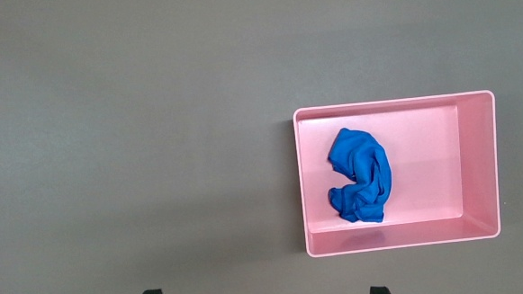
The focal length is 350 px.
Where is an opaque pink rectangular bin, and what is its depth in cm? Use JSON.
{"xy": [437, 139], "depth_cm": 64.5}
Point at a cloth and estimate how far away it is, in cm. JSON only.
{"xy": [356, 156], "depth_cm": 60.7}
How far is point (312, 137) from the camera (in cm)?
64.3
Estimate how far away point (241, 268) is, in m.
0.667
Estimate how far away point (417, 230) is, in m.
0.625
